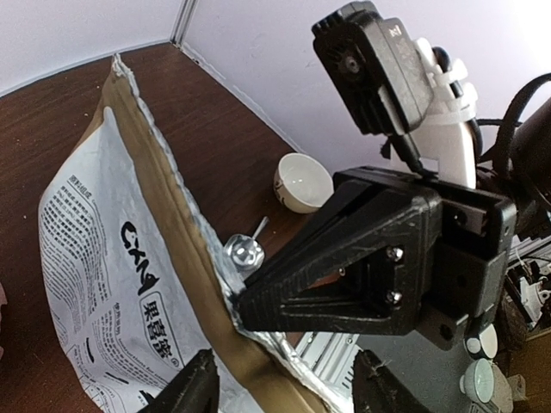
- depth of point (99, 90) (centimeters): 46.6
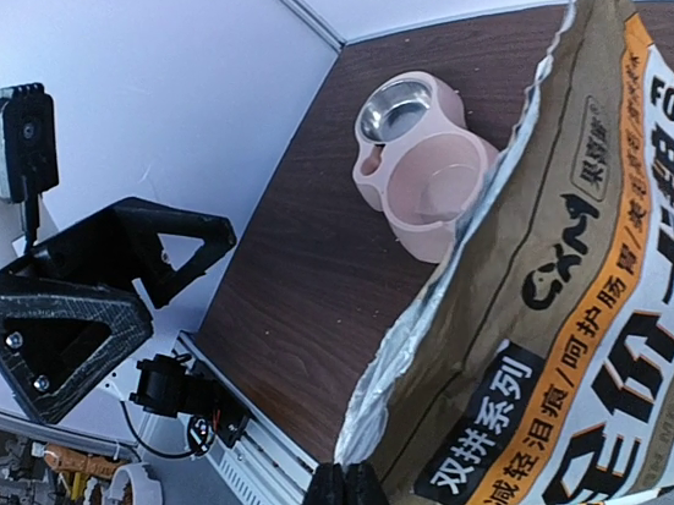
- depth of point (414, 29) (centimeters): 69.7
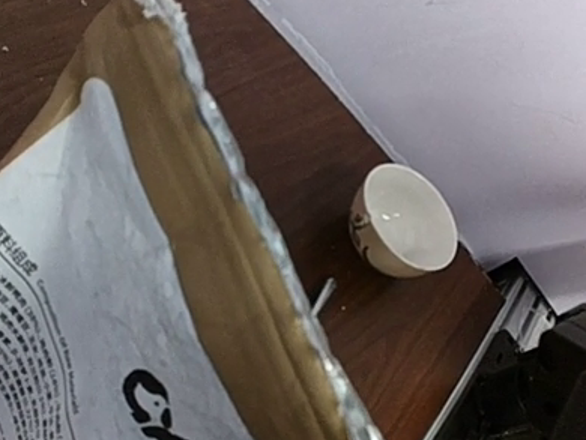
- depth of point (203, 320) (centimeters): 10.0
